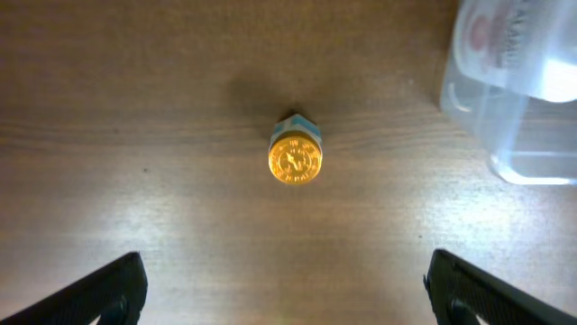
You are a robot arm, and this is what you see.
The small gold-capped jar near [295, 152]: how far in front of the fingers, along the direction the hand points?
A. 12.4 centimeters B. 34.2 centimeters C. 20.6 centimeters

A. 12.4 centimeters

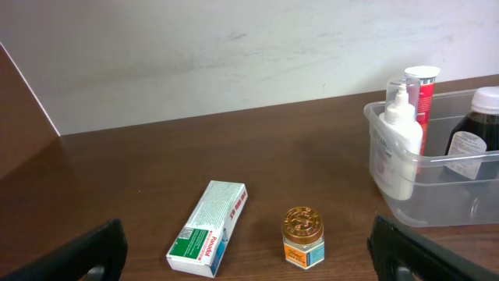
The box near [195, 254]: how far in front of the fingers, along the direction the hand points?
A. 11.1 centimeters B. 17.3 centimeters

A. 11.1 centimeters

